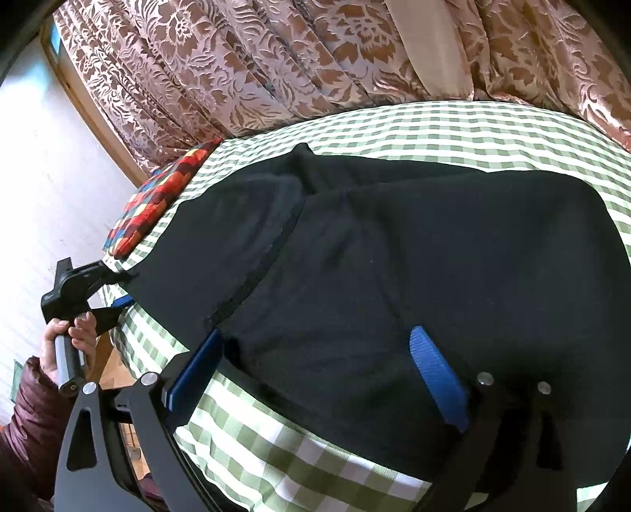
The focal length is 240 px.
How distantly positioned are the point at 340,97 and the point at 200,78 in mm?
348

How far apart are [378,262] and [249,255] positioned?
0.106 m

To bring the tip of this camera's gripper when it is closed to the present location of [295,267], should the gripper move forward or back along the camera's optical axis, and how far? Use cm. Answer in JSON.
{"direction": "forward", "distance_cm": 3.8}

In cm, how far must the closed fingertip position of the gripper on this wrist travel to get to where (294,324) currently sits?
1.7

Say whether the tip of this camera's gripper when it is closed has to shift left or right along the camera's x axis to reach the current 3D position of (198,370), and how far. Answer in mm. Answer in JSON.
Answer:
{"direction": "left", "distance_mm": 50}

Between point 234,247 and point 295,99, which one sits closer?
point 234,247

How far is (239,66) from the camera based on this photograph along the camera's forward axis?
37.3 cm

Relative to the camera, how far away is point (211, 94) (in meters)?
0.453

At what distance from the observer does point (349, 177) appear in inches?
7.64

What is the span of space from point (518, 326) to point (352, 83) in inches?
18.22

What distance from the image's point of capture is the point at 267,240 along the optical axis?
0.194m

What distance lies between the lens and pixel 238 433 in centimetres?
12.7

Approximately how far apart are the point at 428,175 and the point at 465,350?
0.124m

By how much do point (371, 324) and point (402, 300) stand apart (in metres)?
0.021

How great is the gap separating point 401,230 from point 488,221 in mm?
57

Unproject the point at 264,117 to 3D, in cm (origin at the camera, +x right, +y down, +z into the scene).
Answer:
(-12.6, -36.3, 51.2)

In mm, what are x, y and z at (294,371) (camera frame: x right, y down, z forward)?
(-11, 58, 122)

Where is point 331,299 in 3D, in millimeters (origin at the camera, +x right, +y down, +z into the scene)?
(9, 20, 142)

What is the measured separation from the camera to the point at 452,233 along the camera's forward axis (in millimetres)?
127

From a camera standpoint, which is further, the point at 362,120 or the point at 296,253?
the point at 362,120

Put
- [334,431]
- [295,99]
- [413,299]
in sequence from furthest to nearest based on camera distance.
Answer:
[295,99]
[413,299]
[334,431]

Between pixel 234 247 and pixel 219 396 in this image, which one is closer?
pixel 219 396

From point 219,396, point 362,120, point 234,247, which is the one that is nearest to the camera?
point 219,396

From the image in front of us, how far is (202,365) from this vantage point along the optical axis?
0.089m

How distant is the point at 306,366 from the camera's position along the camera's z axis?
122mm

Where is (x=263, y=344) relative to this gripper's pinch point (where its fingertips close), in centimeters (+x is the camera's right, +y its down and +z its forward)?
(-3.2, 1.2, 0.9)

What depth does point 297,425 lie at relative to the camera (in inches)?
4.70
